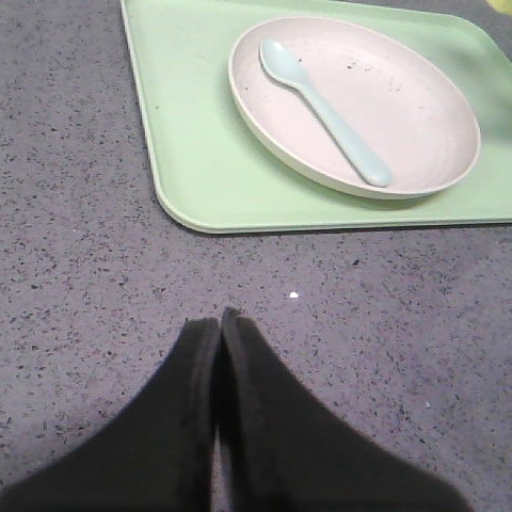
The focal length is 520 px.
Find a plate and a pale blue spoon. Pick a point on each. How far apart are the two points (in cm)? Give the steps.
Plate: pixel (408, 111), depth ≈ 43.8 cm
Pale blue spoon: pixel (280, 64), depth ≈ 42.2 cm
Offset across the image ≈ 11.4 cm
Depth offset = 43.8 - 42.2 = 1.6 cm
Straight-line distance = √(offset across the image² + depth offset²) = √(11.4² + 1.6²) = 11.5 cm
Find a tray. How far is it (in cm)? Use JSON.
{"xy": [219, 181], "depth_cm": 34.7}
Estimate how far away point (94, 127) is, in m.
0.353
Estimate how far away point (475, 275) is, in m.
0.351
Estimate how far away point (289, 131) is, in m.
0.387
